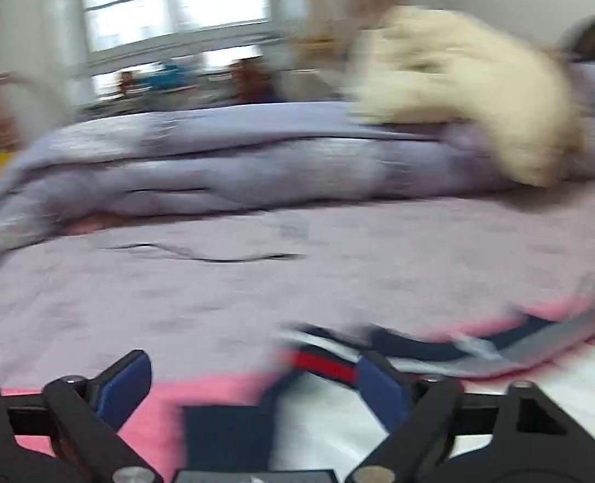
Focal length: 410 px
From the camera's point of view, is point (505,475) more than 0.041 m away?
yes
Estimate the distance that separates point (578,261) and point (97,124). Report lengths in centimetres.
Best guess: 92.8 cm.
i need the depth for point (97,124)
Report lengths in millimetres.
About 773 mm.
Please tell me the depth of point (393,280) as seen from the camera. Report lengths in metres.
Close to 0.506 m.
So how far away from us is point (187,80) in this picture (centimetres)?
It's roughly 257.4 cm from the lens.
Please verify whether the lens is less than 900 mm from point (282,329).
yes
